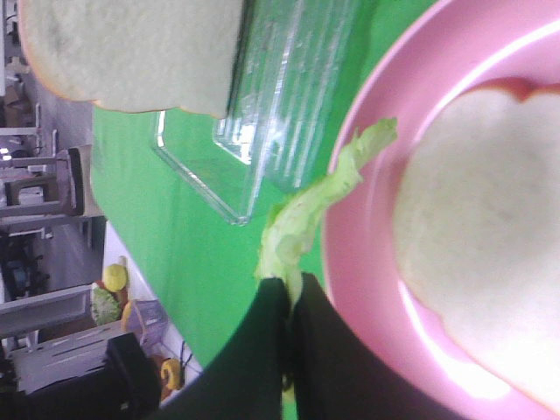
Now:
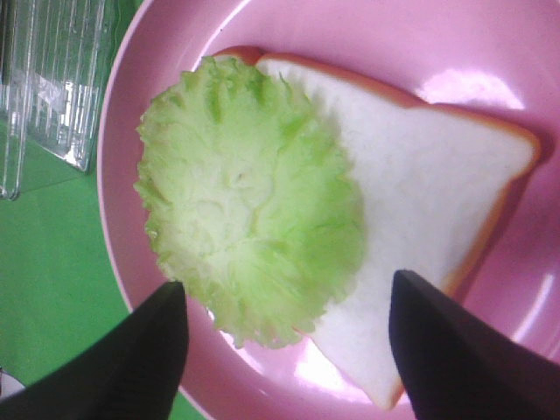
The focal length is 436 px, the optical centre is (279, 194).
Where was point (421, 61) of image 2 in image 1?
out of view
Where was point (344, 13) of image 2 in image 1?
out of view
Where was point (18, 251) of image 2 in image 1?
[229, 266]
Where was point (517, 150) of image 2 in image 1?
out of view
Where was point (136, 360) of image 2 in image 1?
on the gripper
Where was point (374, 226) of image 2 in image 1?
out of view
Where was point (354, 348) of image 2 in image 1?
out of view
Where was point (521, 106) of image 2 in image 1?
out of view
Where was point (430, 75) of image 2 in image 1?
out of view
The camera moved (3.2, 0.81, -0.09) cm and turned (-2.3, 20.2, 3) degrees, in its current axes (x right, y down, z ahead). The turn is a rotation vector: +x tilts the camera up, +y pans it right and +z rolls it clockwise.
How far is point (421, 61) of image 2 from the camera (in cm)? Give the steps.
Same point in image 1: out of view, so can't triangulate
Depth ≈ 15.1 cm
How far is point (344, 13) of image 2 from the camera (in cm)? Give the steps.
Same point in image 1: out of view, so can't triangulate
Depth ≈ 16.1 cm
